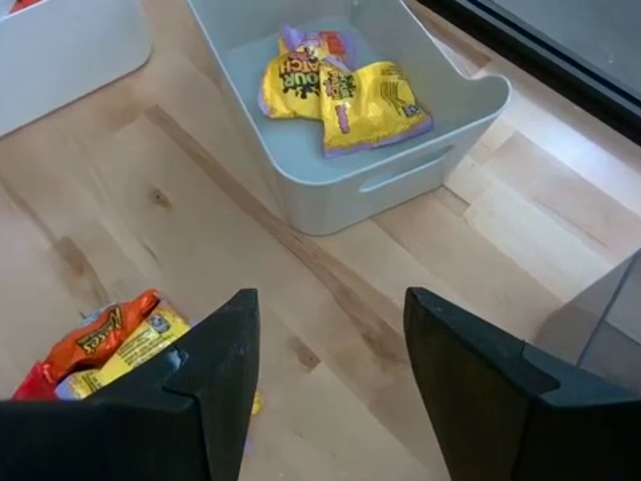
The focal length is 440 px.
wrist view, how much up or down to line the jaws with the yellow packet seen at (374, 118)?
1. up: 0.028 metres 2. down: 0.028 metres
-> 1
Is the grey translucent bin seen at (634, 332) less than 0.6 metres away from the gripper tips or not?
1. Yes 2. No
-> 1
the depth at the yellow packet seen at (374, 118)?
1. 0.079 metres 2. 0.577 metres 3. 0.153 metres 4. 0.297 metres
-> 4
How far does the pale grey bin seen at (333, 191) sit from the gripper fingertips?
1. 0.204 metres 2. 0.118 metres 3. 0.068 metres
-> 2
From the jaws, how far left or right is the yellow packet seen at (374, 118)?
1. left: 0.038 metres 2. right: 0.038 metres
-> 2
